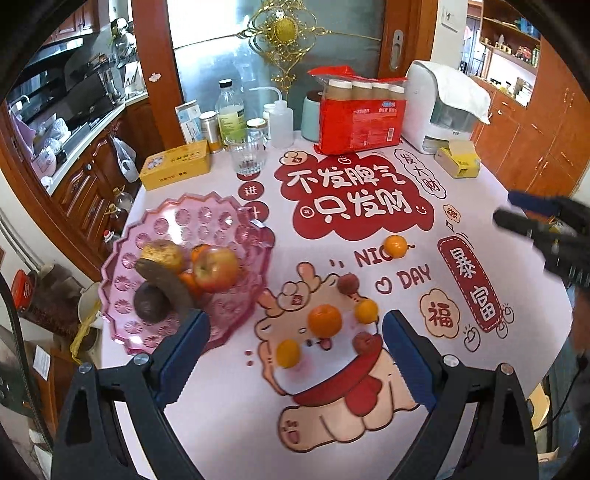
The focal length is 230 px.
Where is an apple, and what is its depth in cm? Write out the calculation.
Pixel: (216, 267)
Endpoints: (216, 246), (216, 292)
Apparent span = 292 - 246 = 46 px
Physical span ≈ 6.0 cm
Depth = focal length · physical span / apparent span = 230 · 6.0 / 46 = 30.0 cm
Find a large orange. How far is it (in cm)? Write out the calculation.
Pixel: (324, 320)
Endpoints: (310, 328), (340, 313)
Apparent span = √((340 - 310)² + (328 - 313)²) = 34 px
Physical span ≈ 4.2 cm
Depth = focal length · physical span / apparent span = 230 · 4.2 / 34 = 28.4 cm
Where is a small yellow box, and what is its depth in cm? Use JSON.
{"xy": [189, 160], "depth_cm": 46.4}
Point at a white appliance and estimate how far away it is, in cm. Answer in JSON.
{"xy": [445, 104], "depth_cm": 39.7}
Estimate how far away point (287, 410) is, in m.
0.234
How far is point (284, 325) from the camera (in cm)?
30.1
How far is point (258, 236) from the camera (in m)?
0.307
